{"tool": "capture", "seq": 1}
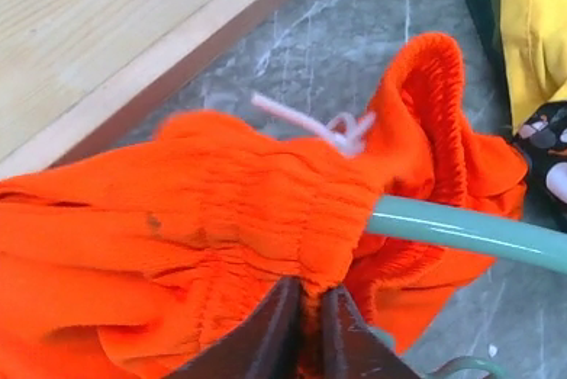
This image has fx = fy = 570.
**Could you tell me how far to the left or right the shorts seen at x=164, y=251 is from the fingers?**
4.1 centimetres left

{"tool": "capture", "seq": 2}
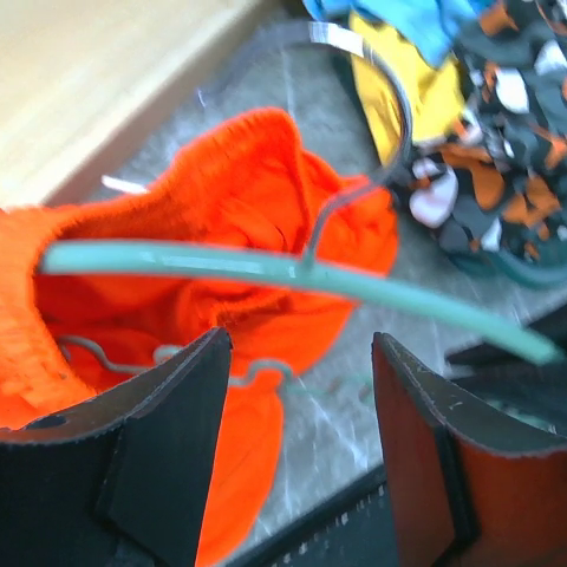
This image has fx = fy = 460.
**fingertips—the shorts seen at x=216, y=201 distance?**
about 19.2 centimetres

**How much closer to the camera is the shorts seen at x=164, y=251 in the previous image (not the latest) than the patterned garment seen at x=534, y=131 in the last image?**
15.6 centimetres

